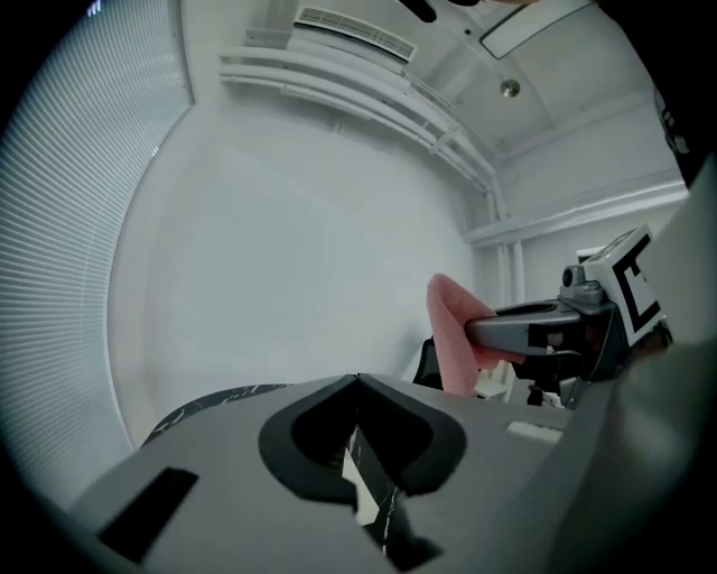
**How far back from the lens is pixel 281,187?**
1029 millimetres

**How far is pixel 392,229 from where the picture was taken?**
1353 millimetres

**is the camera less than 300 millimetres away from the cloth at 450,331**
yep

**Would pixel 369,249 be farther from the viewpoint than pixel 247,359?**
yep

**Measure how far pixel 281,187 and the cloth at 450,331 are from each other.**
1318 millimetres

**Quick one: depth of pixel 370,216?**
1281 millimetres

